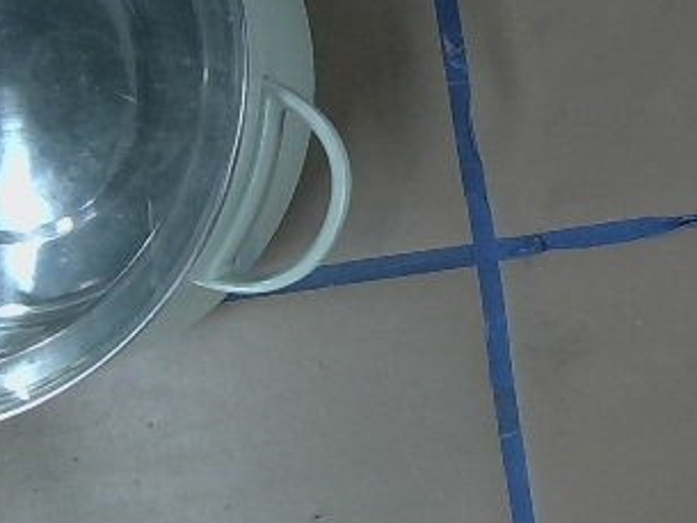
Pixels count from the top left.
Question: From where this photo was taken, how far away is the lid at pixel (x=42, y=142)? (in inches) Round it. Write numbers in words.
Answer: seventeen inches

Question: Report the depth value at the spot at (x=165, y=53). (in inches) Round it. Write numbers in words.
Answer: seventeen inches

Question: how about the spot at (x=234, y=183), is it farther than 6.9 inches from the camera
(yes/no)
Answer: yes

